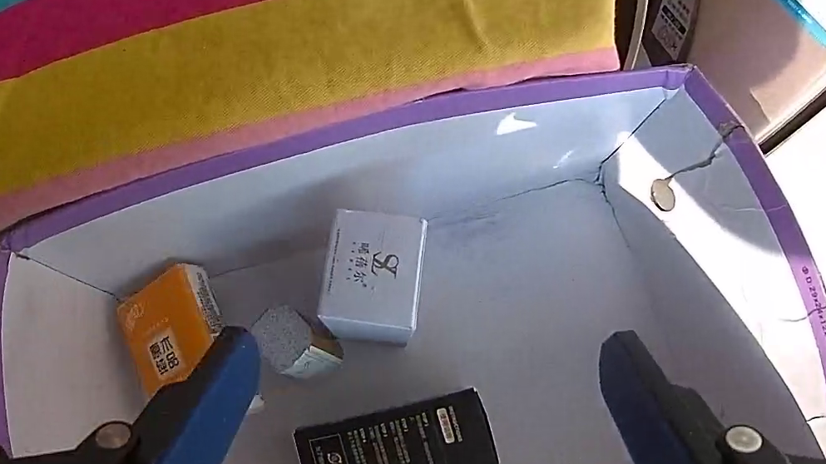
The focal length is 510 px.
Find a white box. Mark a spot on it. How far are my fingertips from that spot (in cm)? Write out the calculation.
Where the fingertips would meet: at (438, 332), depth ~ 12.9 cm
White box: at (373, 259), depth ~ 18.2 cm
Forward = object depth - fingertip depth = 18.2 - 12.9 = 5.3 cm
Right of the fingertips ~ -2.3 cm
Down from the fingertips ~ -1.2 cm
Straight-line distance = sqrt(forward**2 + right**2 + down**2) = sqrt(5.3**2 + (-2.3)**2 + (-1.2)**2) = 5.9 cm
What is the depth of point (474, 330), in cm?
25.6
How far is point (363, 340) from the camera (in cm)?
22.5
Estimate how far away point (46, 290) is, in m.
0.171
